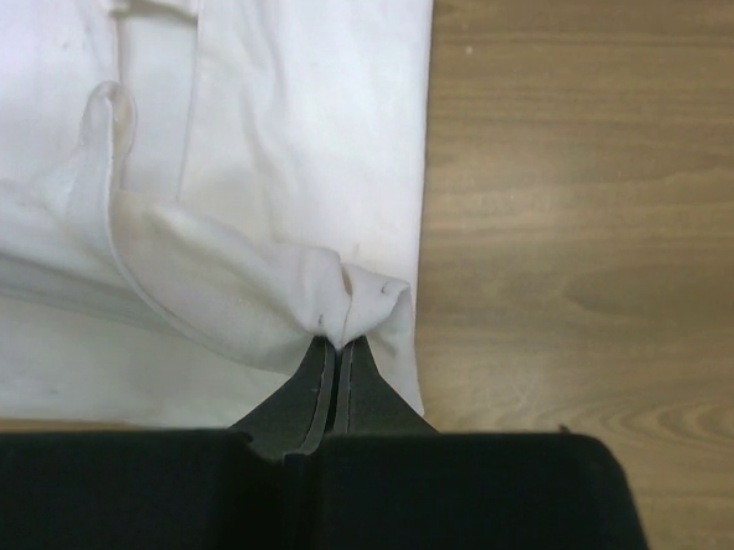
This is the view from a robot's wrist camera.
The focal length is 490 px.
From the look of it, point (x=372, y=131) is 0.23 meters from the camera.
The camera is separated from point (x=603, y=322) by 0.25 meters.
In camera coordinates, point (x=693, y=525) has a depth of 0.26 meters.
Going straight from point (x=372, y=131) to point (x=688, y=341) covers 0.20 meters.
Relative to the camera, point (x=435, y=393) sits at a depth of 0.25 meters.
The range from the camera to point (x=651, y=237) is 0.25 meters.
From the look of it, point (x=484, y=93) is 0.24 meters from the camera.
